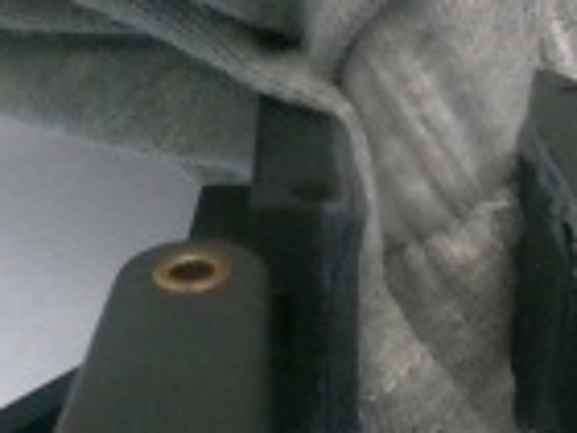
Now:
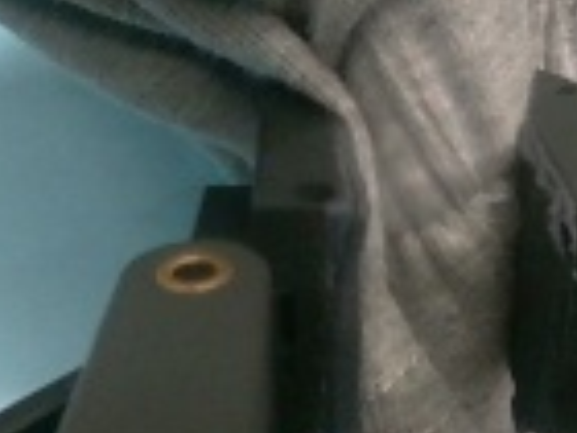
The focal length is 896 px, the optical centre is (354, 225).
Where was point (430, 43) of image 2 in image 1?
moved
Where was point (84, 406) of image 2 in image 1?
on the gripper
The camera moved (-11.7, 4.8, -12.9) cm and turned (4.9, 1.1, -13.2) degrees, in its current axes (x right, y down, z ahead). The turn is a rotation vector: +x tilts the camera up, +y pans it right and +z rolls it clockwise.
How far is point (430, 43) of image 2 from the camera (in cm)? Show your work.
Match in image 1: it moved, so can't triangulate
Depth ≈ 9.1 cm
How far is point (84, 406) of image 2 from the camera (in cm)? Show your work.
Match in image 1: it moves with the camera, so can't triangulate
Depth ≈ 6.2 cm
